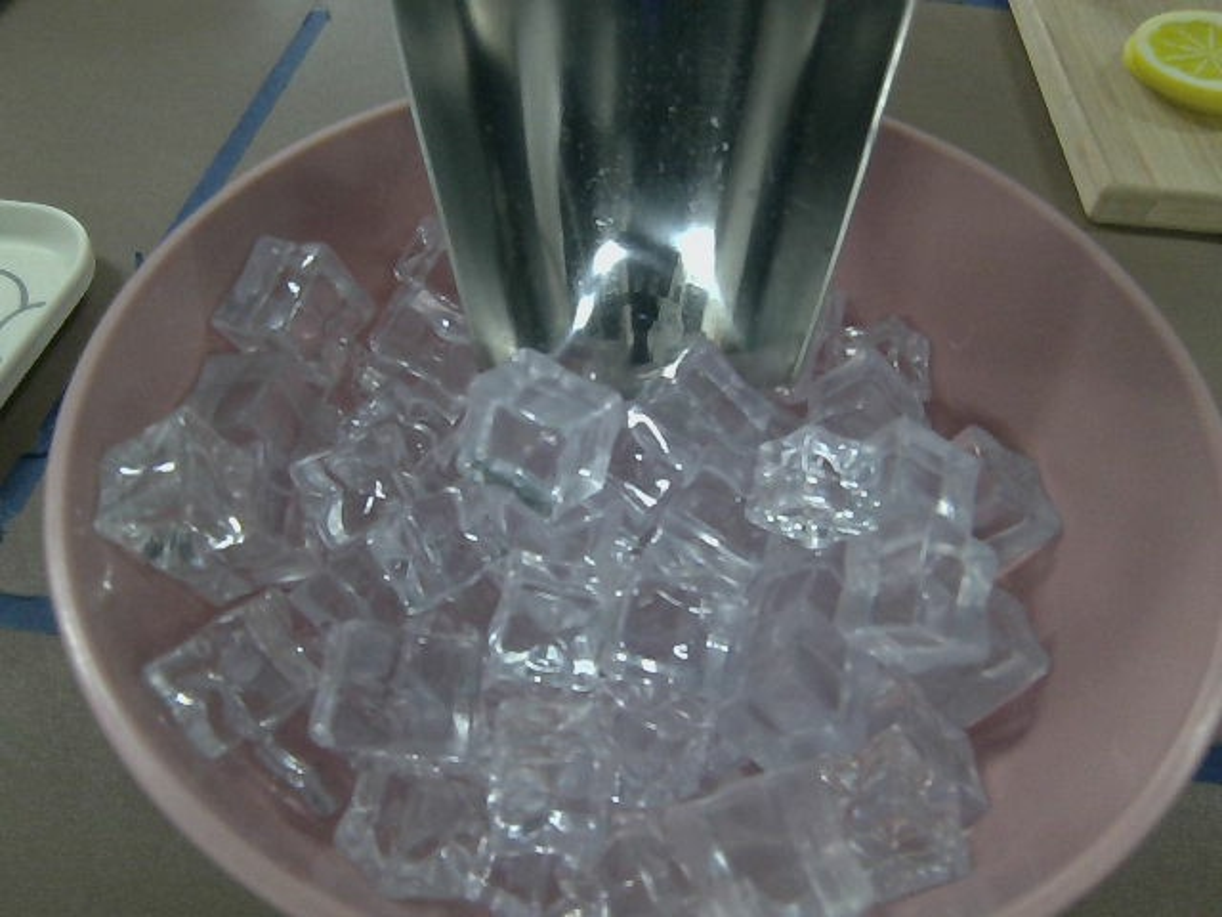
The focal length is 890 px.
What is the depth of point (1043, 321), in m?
0.198
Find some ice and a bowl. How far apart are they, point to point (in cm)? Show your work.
Ice: at (541, 425), depth ≈ 18.2 cm
Bowl: at (1054, 354), depth ≈ 19.8 cm
Difference in the image plane ≈ 11.4 cm
Depth difference = 19.8 - 18.2 = 1.6 cm
Distance = √(difference in the image plane² + depth difference²) = √(11.4² + 1.6²) = 11.5 cm
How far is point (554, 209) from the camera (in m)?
0.178
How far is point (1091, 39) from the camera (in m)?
0.406
